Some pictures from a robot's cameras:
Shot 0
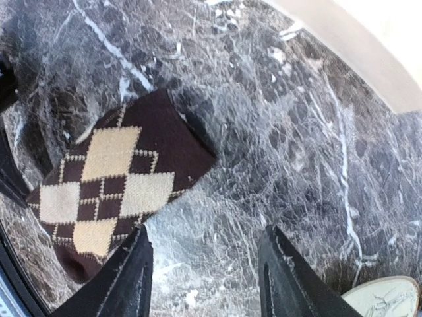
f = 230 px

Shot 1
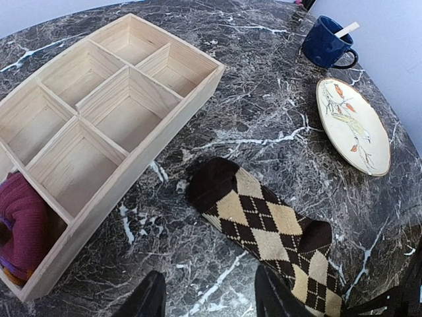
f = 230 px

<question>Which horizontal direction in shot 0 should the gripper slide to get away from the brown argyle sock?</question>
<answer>right</answer>
